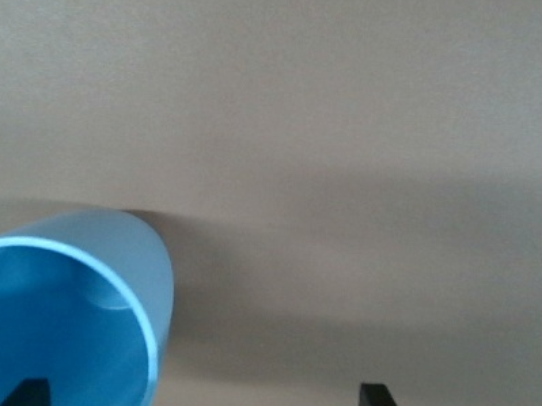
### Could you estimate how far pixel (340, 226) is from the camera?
257 millimetres

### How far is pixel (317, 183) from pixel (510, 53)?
107 millimetres

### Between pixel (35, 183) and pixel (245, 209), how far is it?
102 millimetres

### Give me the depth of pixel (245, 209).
254 millimetres

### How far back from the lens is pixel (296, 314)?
264 millimetres

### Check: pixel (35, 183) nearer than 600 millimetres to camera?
yes

